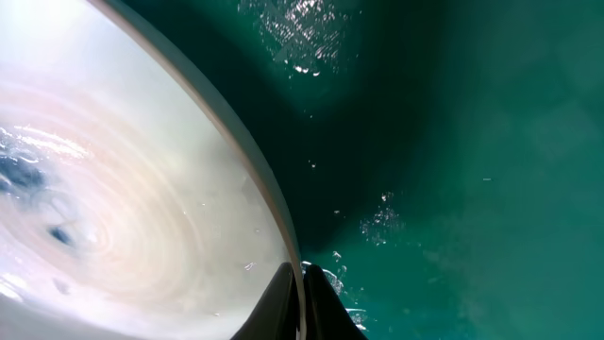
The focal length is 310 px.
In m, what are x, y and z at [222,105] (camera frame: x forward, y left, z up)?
(0.087, 0.022, 0.018)

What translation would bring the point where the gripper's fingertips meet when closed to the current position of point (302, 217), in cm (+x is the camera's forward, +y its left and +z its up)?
(0.6, -0.1, 1.9)

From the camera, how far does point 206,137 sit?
0.299ft

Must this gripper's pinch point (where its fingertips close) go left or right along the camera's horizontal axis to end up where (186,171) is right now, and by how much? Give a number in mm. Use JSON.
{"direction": "left", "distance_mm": 36}

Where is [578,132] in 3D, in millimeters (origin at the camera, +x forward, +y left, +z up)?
(73, -67, 9)

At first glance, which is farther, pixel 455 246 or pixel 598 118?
pixel 455 246

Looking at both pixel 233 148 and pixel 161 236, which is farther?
pixel 161 236

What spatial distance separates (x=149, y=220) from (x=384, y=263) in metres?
0.085

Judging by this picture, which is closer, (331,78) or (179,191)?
(331,78)

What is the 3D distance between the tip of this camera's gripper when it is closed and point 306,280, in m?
0.014

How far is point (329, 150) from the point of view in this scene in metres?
0.087

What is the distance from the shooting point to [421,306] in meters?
0.112

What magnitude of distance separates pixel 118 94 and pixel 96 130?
0.017 metres

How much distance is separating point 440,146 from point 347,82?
30 millimetres

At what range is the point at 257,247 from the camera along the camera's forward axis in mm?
106

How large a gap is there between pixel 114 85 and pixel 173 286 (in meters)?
0.081

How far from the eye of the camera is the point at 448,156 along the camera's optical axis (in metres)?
0.081

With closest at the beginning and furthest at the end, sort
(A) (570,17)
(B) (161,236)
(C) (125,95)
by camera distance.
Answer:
(A) (570,17), (C) (125,95), (B) (161,236)

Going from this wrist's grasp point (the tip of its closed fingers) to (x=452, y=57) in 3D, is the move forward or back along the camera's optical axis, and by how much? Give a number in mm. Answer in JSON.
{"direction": "back", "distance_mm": 26}

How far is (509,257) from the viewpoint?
0.095m

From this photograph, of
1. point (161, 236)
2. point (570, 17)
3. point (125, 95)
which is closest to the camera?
point (570, 17)

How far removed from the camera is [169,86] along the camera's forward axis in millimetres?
86

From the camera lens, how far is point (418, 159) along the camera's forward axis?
0.083 meters

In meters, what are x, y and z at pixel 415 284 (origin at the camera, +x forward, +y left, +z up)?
(0.107, -0.041, -0.041)

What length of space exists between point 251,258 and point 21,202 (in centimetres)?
9.4

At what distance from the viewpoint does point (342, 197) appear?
0.094m

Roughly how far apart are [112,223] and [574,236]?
0.152 m
